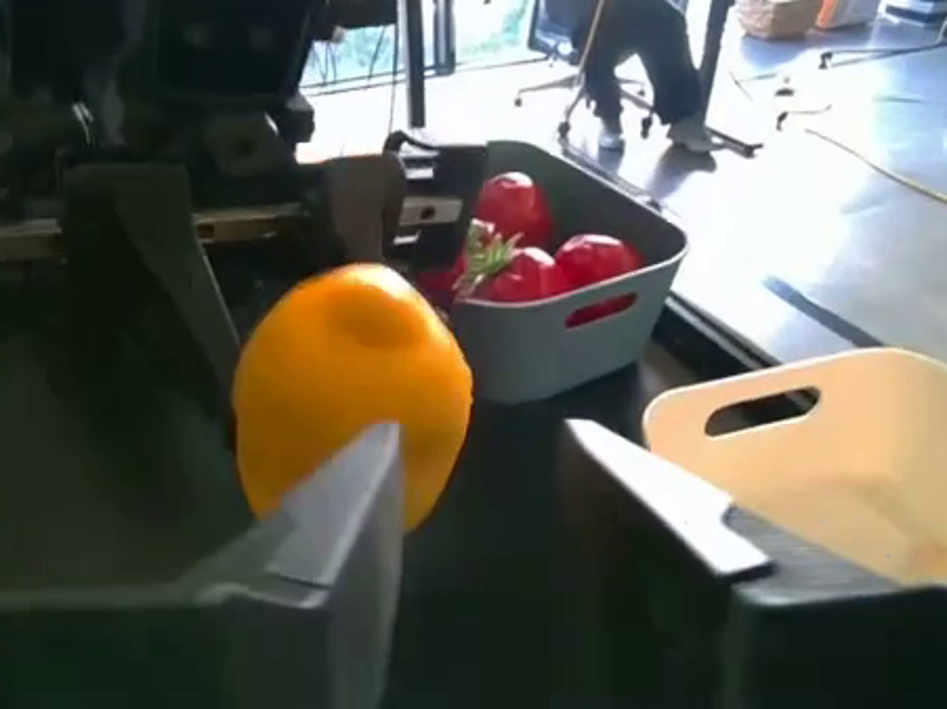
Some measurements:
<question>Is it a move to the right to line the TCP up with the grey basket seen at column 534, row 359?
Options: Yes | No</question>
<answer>Yes</answer>
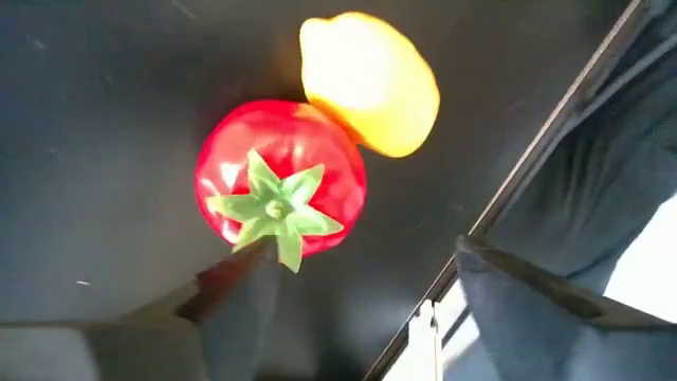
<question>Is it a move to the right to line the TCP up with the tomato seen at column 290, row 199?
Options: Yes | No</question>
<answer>No</answer>
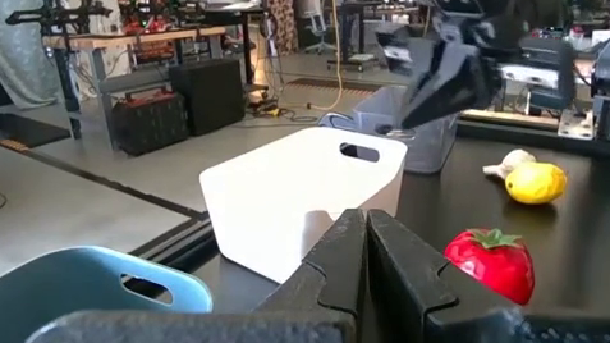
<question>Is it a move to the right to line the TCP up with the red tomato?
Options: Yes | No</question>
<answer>Yes</answer>
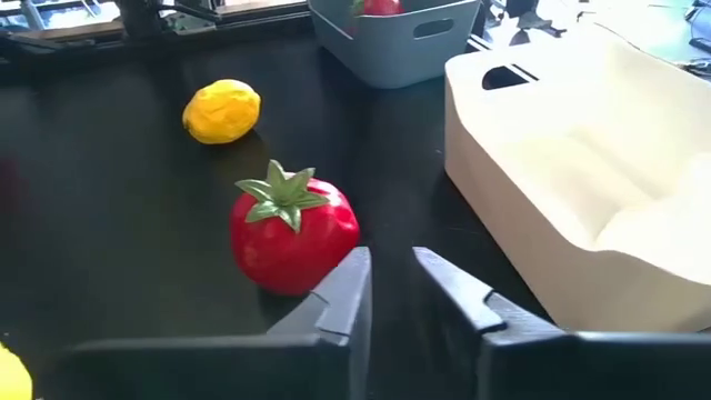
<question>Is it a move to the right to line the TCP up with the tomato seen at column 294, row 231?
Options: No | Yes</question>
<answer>No</answer>
